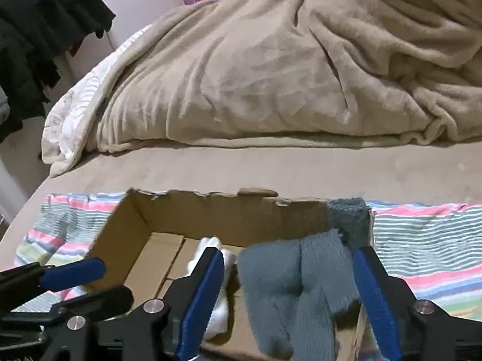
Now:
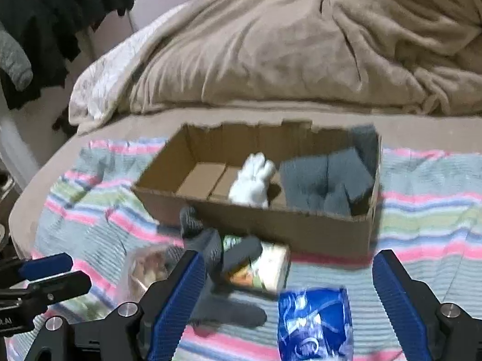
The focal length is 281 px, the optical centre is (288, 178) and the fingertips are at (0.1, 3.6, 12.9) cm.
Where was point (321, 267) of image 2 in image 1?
out of view
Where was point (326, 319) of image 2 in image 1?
out of view
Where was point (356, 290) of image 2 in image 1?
out of view
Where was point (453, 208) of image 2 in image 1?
[470, 293]
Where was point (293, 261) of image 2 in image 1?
out of view
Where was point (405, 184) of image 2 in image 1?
[407, 257]
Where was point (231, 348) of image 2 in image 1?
out of view
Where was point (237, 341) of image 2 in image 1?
out of view
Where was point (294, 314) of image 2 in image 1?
out of view
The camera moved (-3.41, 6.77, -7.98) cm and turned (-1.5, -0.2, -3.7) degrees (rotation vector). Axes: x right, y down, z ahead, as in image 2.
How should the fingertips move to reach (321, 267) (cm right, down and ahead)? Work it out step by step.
Match in image 1: out of view, so can't triangulate
Depth by eye ≈ 24.8 cm
Right of the camera ≈ 3.0 cm
Down from the camera ≈ 8.2 cm
From the fingertips = (right, down, depth) - fingertips = (3.0, 8.2, 24.8) - (0.1, 3.6, 12.9) = (2.9, 4.6, 11.9) cm
Between the fingers? no
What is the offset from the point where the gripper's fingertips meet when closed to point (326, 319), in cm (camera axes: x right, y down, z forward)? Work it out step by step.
Match in image 1: out of view, so can't triangulate
Depth by eye ≈ 19.7 cm
Right of the camera ≈ 3.0 cm
Down from the camera ≈ 10.9 cm
From the fingertips = (right, down, depth) - fingertips = (3.0, 10.9, 19.7) - (0.1, 3.6, 12.9) = (2.9, 7.3, 6.8) cm
Between the fingers? no
